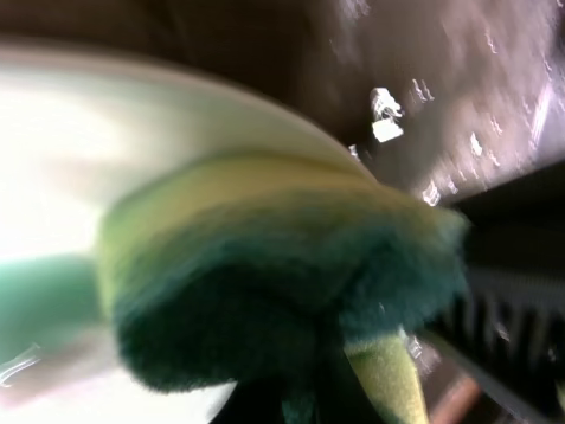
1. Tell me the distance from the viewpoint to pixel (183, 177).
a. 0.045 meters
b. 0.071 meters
b. 0.071 meters
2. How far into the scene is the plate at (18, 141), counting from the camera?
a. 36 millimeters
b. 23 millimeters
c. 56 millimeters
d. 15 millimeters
c. 56 millimeters
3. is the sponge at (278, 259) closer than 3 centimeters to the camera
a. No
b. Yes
a. No
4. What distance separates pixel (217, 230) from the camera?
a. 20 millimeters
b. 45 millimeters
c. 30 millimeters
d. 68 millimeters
d. 68 millimeters
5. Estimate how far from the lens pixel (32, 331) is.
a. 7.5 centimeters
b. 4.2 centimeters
a. 7.5 centimeters
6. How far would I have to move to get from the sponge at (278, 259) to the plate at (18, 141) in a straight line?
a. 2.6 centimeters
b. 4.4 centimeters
b. 4.4 centimeters
